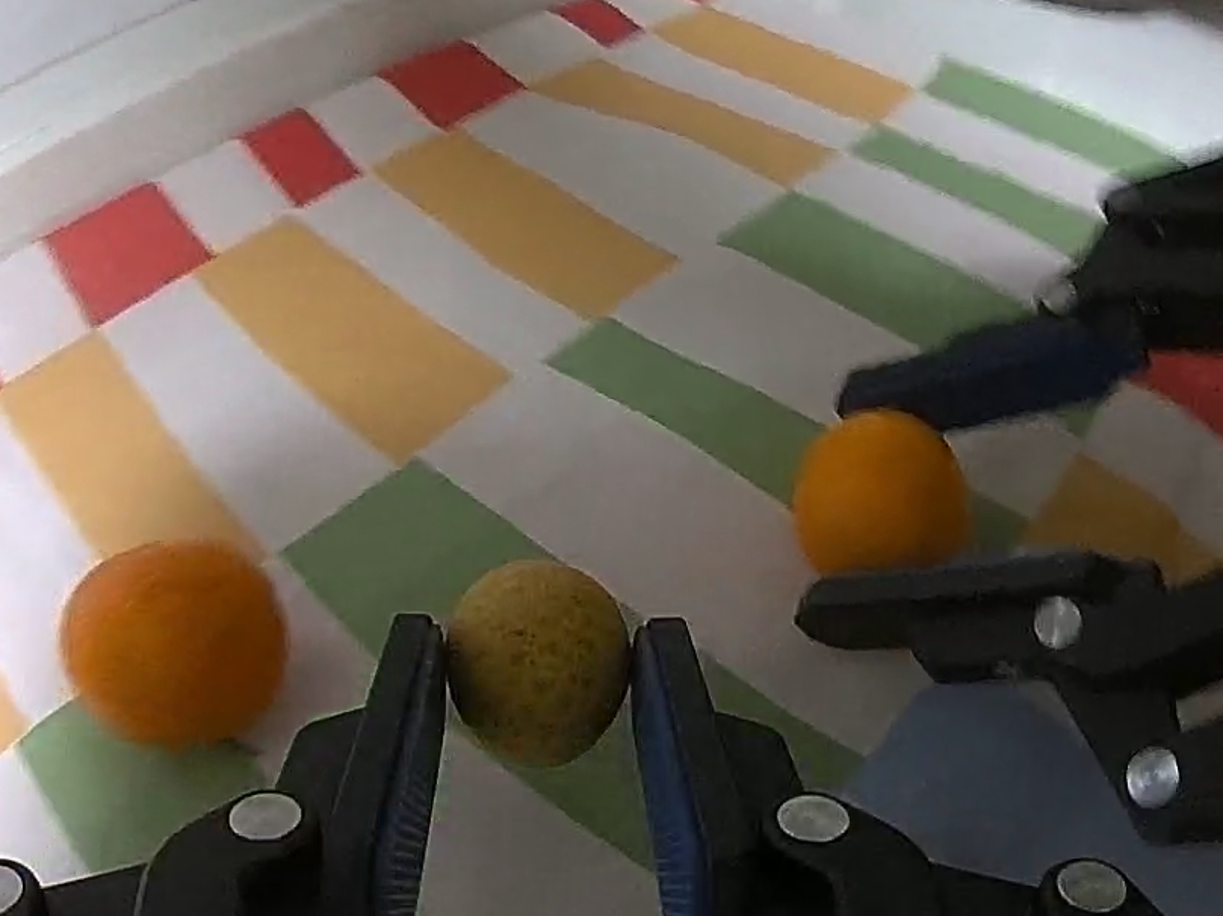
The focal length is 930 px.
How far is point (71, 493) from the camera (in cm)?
20.5
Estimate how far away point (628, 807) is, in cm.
14.7
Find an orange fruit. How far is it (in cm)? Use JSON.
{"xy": [173, 634], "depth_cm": 14.0}
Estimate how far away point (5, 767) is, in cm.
15.3
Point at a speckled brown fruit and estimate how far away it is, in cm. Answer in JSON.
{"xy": [534, 634], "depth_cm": 12.1}
